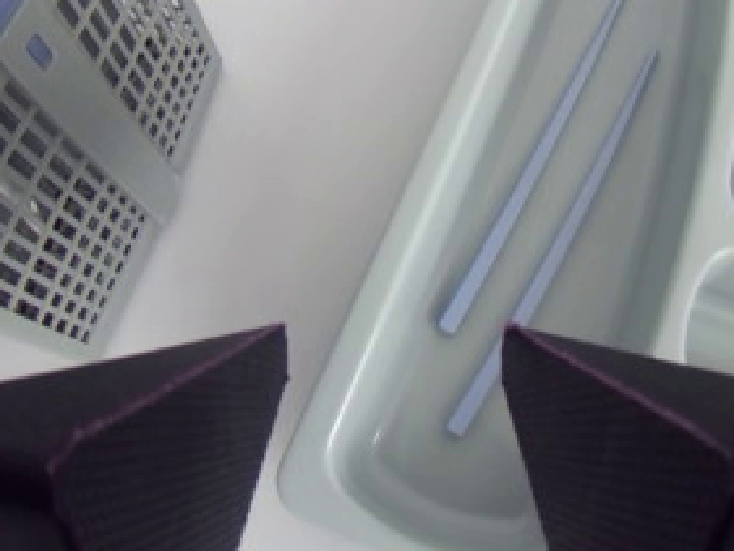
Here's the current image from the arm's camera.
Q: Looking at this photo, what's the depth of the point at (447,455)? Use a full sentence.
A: The estimated depth of the point at (447,455) from the camera is 189 mm.
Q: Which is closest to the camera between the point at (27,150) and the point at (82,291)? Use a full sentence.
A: Weighing the point at (27,150) against the point at (82,291) for camera distance, the nearer is the point at (27,150).
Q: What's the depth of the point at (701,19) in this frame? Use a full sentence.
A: From the viewpoint of this photo, the point at (701,19) is 206 mm away.
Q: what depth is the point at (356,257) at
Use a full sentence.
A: Looking through the camera, the point at (356,257) is about 215 mm away.
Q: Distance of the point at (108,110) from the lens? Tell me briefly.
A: The scene depth at the point at (108,110) is 165 mm.
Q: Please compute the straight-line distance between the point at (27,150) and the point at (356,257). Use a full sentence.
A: The distance separating the point at (27,150) and the point at (356,257) is roughly 118 mm.
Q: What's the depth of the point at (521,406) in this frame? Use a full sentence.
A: The point at (521,406) appears at a camera distance of 116 mm.
